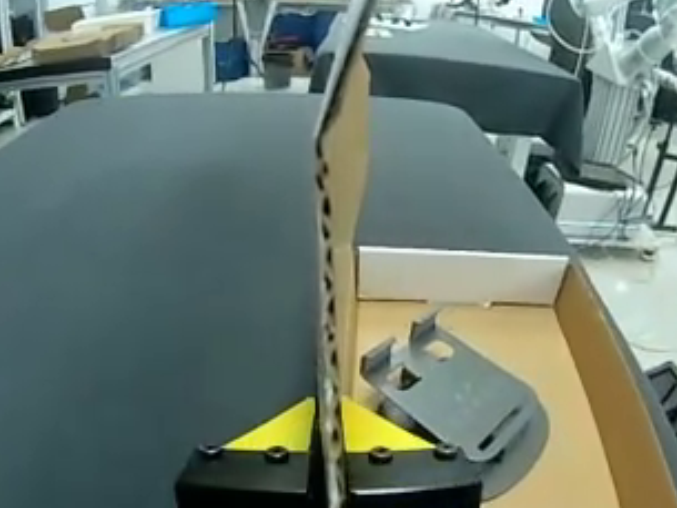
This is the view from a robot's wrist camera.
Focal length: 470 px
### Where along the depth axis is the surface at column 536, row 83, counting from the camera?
3.7 ft

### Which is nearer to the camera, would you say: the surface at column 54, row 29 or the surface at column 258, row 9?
the surface at column 54, row 29

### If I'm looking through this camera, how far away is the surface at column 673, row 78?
5.0 ft

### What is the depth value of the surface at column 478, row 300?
1.0 ft

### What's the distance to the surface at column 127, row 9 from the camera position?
12.3 ft

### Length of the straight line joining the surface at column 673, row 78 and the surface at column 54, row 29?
8.8 ft

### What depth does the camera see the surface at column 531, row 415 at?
0.7 ft

